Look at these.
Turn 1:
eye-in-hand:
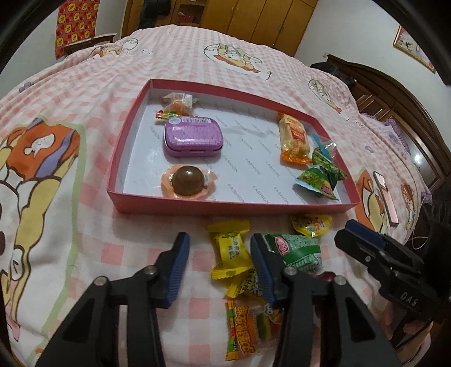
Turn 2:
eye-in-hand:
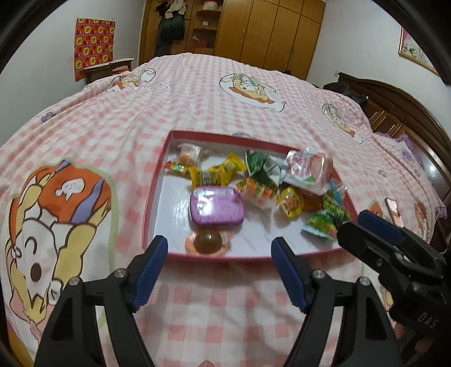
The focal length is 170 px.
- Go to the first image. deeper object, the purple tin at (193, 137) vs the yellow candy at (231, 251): The purple tin
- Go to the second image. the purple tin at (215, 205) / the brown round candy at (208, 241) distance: 4.0 cm
